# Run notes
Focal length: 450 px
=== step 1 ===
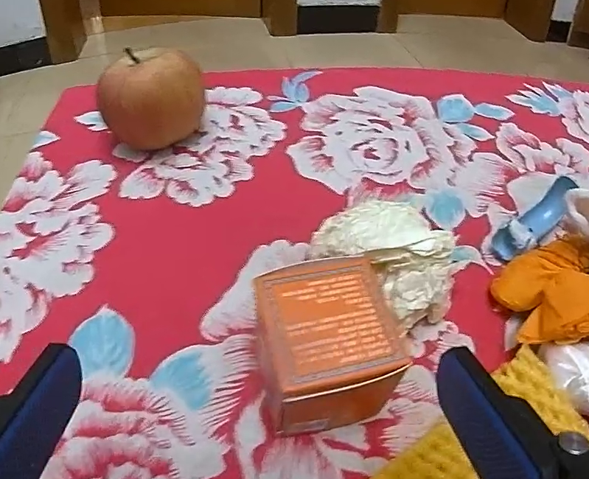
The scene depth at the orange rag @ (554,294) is 7 inches.
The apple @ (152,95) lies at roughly 10 inches from the camera.
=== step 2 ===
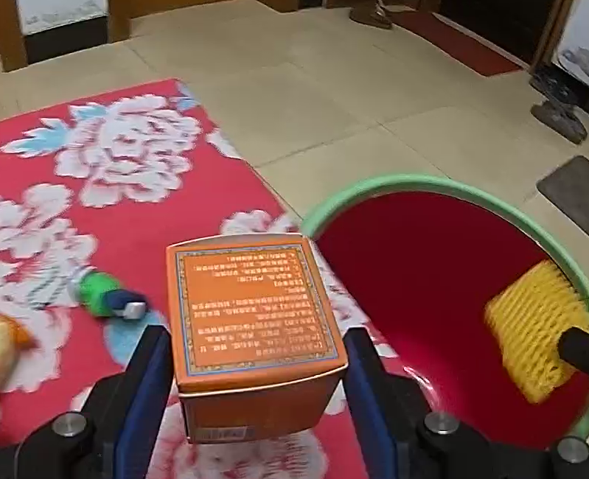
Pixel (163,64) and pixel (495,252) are 59 inches apart.
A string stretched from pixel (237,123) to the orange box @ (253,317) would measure 50 inches.
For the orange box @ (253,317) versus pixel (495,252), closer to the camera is the orange box @ (253,317).
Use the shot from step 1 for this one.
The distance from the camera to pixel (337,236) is 8 inches.
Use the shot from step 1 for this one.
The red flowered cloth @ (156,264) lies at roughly 9 inches from the camera.
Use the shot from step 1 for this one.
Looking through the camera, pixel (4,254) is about 9 inches away.
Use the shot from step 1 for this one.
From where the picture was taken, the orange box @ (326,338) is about 6 inches away.
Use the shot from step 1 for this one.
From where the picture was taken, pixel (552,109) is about 14 inches away.
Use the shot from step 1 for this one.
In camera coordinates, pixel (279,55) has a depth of 62 inches.
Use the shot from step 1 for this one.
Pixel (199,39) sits 65 inches from the camera.
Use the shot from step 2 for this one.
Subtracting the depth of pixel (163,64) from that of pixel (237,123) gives -8 inches.
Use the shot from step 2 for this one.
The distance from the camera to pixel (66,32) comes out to 58 inches.
